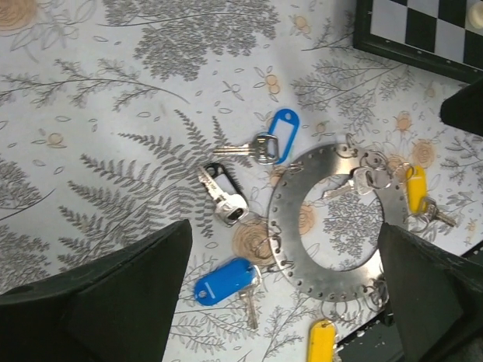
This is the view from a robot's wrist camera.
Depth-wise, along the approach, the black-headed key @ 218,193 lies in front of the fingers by 3.2 in.
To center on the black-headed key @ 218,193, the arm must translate left.
